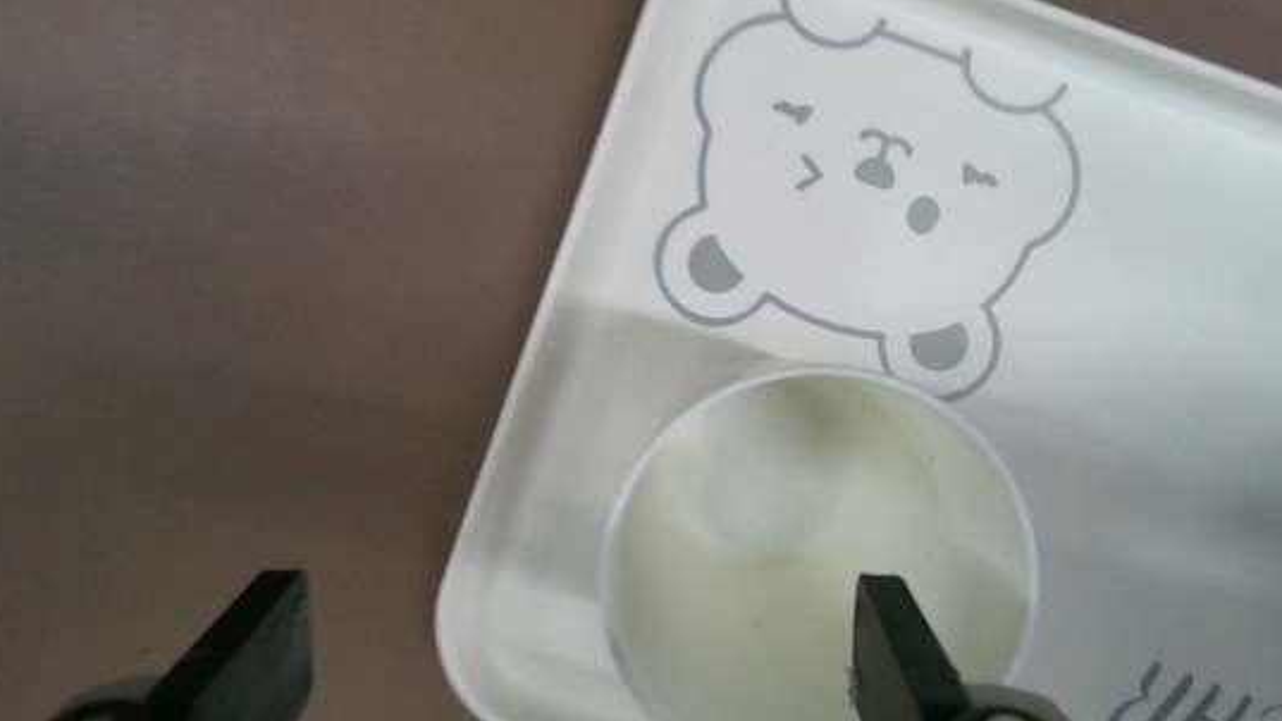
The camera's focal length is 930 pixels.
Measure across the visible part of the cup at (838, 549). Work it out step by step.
True size: about 9.2 cm
Endpoints: (640, 701), (983, 439)
Size in the image = sqrt((983 - 640)^2 + (701 - 439)^2) = 432 px
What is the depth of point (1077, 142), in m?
0.238
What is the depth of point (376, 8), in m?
0.242
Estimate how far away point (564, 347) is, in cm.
24.0
